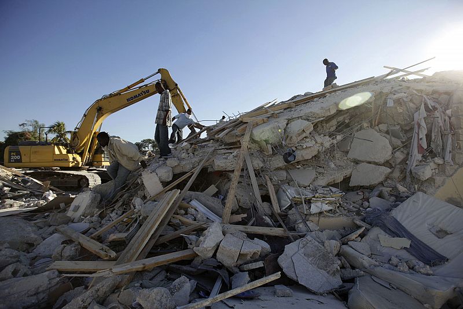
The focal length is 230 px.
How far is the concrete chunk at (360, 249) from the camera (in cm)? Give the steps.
Endpoints: (347, 242), (371, 252)
Real size ≈ 38.4 cm
Apparent size = √((371 - 347)² + (252 - 242)²) = 26 px
Depth = focal length × real size / apparent size = 230 × 38.4 / 26 = 339.7 cm
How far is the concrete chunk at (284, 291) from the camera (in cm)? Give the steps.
Endpoints: (274, 291), (292, 291)
Real size ≈ 19.9 cm
Apparent size = 292 - 274 = 18 px
Depth = focal length × real size / apparent size = 230 × 19.9 / 18 = 254.3 cm
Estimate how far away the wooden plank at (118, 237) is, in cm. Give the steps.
Endpoints: (108, 237), (127, 235)
Real size ≈ 28.7 cm
Apparent size = √((127 - 108)² + (237 - 235)²) = 19 px
Depth = focal length × real size / apparent size = 230 × 28.7 / 19 = 347.4 cm
